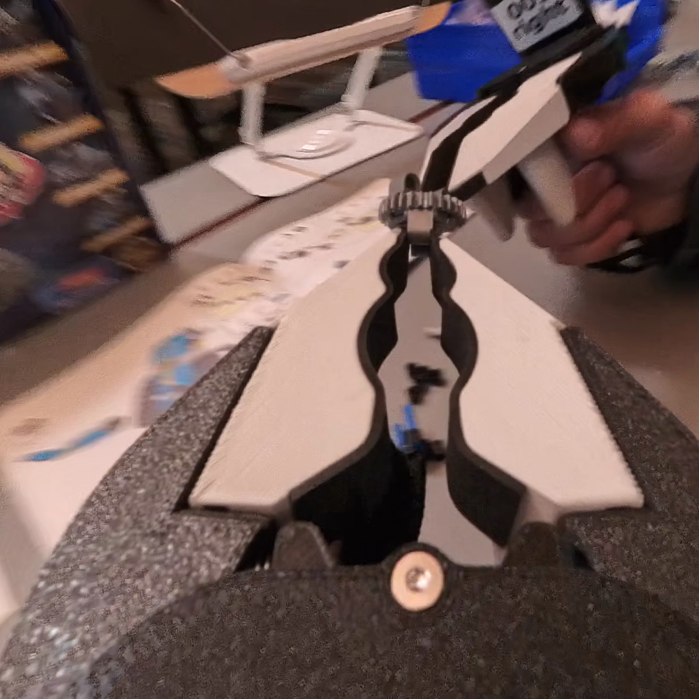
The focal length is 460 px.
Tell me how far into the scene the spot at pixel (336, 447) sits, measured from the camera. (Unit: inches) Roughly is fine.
Approximately 3 inches.
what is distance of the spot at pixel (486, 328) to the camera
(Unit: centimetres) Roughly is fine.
Approximately 9 centimetres.
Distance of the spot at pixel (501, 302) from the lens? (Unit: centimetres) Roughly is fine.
Approximately 10 centimetres.
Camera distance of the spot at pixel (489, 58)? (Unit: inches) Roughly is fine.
Approximately 20 inches.
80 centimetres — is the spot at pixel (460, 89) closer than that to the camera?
Yes.
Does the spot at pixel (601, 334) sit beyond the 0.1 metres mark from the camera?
Yes.
